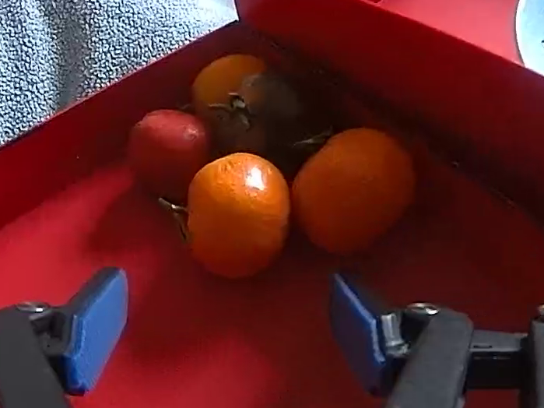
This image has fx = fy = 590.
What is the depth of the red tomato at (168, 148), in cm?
21.3
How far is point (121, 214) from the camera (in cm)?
21.7
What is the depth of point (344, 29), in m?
0.20
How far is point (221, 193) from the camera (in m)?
0.17
